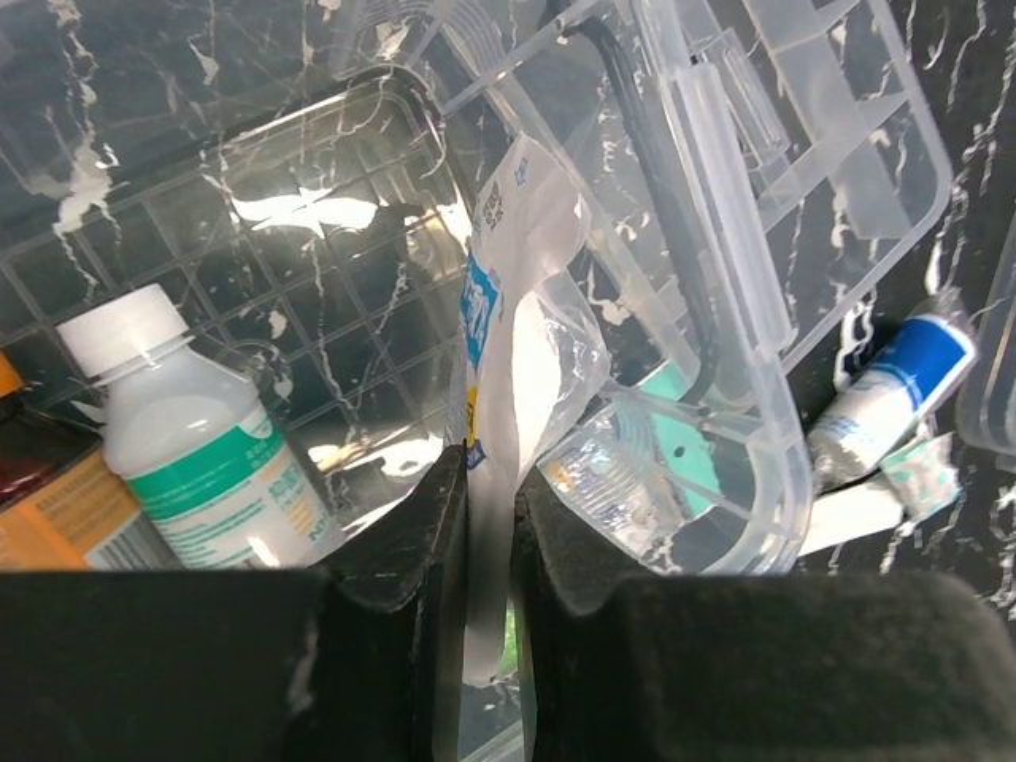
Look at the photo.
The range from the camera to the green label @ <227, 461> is 6.8 in.
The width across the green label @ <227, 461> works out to 0.5 in.
